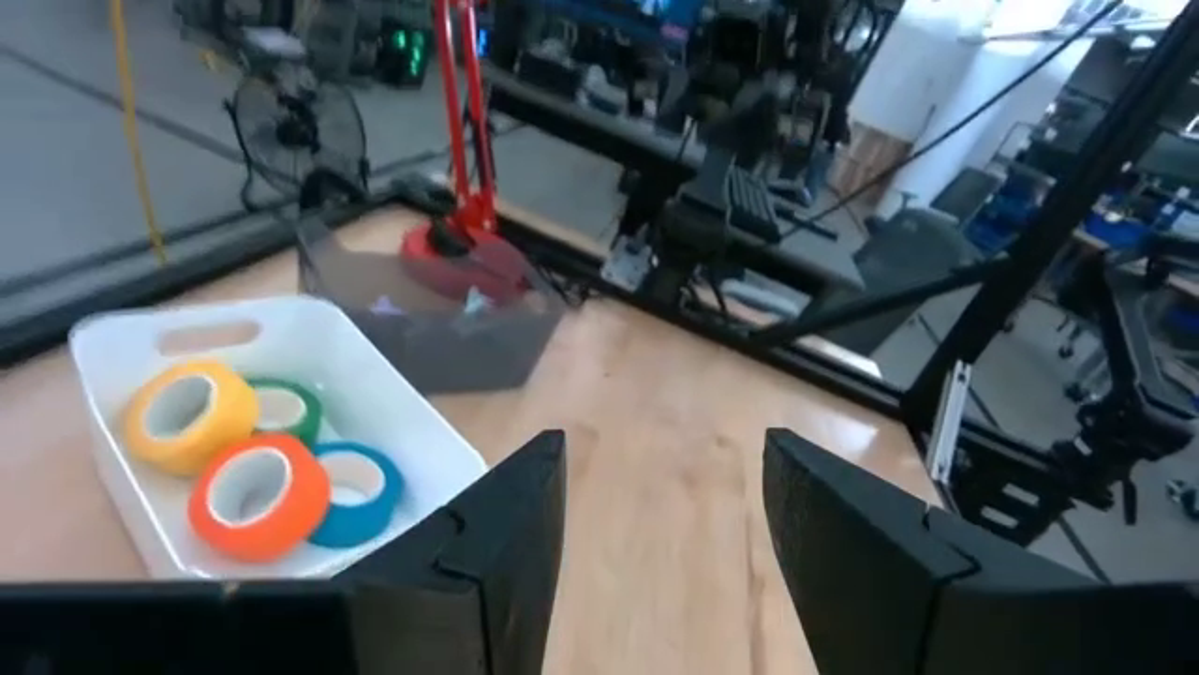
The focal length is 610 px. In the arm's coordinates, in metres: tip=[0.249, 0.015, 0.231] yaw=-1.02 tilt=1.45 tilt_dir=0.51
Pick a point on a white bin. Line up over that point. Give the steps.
White bin: at (113, 338)
Spot straight below the gripper: below the image
Error right in the image ≈ -0.226 m
Error up in the image ≈ 0.192 m
Image right, in the arm's axes = (cos(yaw), sin(yaw)) = (cos(-1.02), sin(-1.02)) = (0.523, -0.852)
Image up, in the arm's axes = (-sin(yaw), cos(yaw)) = (0.852, 0.523)
Move = error right × image right + error up × image up = -0.226 × (0.523, -0.852) + 0.192 × (0.852, 0.523) = (0.045, 0.293) m
Target = tip + move = (0.249, 0.015) + (0.045, 0.293) = (0.294, 0.308) m
Length of the move = √(0.045² + 0.293²) = 0.296 m
Lined up to begin with (within 0.02 m)? 0.296 ≥ 0.02, so no
